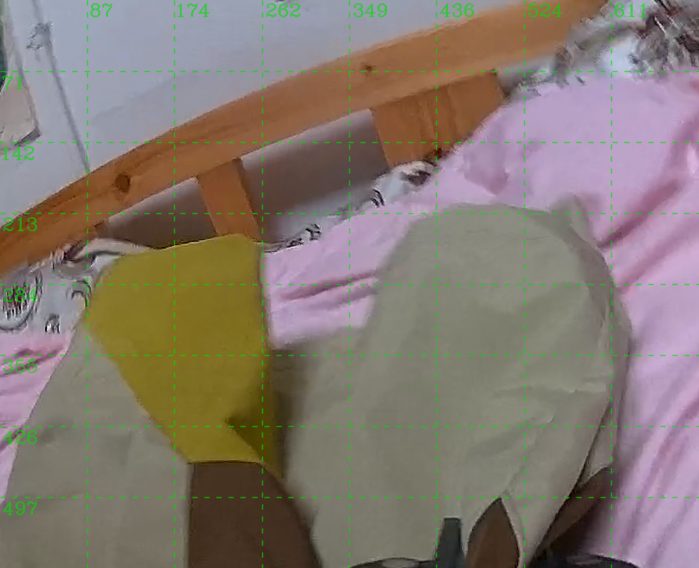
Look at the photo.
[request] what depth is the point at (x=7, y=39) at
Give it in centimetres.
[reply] 69.8 centimeters
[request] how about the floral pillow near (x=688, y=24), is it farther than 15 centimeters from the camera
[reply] yes
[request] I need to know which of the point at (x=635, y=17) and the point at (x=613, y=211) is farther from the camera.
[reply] the point at (x=635, y=17)
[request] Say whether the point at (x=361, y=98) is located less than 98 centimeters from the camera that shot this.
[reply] yes
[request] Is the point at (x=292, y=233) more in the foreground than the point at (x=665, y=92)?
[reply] no
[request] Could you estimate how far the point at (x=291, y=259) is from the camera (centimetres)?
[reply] 52.9 centimeters
